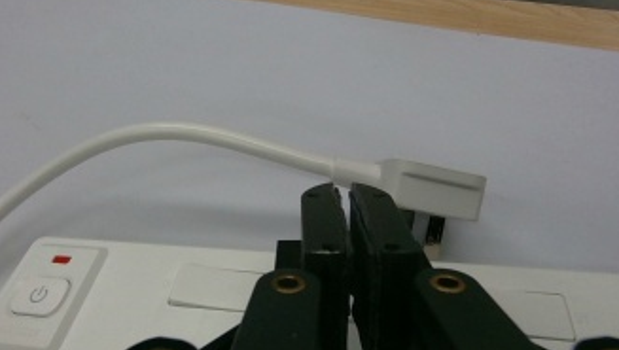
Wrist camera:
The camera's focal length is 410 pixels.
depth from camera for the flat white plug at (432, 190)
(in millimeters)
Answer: 138 millimeters.
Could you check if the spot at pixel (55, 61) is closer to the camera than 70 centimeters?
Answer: Yes.
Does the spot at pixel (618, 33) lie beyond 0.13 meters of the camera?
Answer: Yes.
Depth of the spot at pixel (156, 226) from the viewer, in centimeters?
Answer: 18.0 centimeters.
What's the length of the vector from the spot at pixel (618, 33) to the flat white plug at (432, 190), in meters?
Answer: 0.244 meters.
